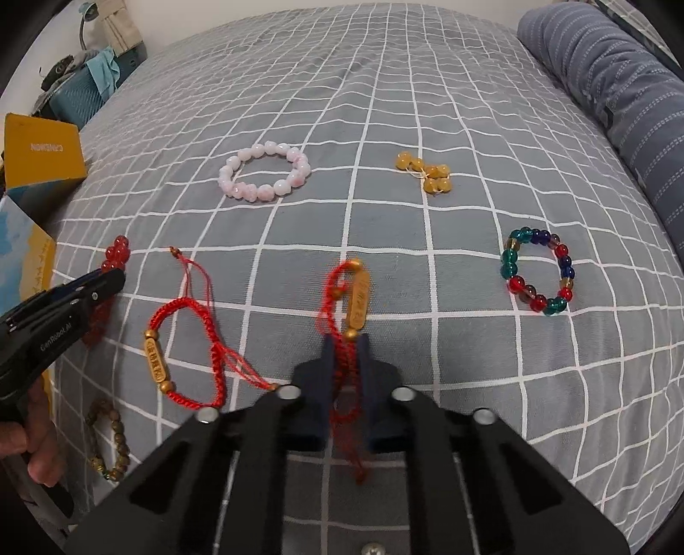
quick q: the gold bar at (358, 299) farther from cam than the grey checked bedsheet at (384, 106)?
Nope.
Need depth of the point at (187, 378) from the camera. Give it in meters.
0.115
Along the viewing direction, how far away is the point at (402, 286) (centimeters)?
13.6
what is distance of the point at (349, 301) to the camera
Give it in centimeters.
13.3
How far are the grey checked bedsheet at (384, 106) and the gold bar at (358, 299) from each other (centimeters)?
22.5
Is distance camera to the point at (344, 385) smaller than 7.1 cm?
Nope.
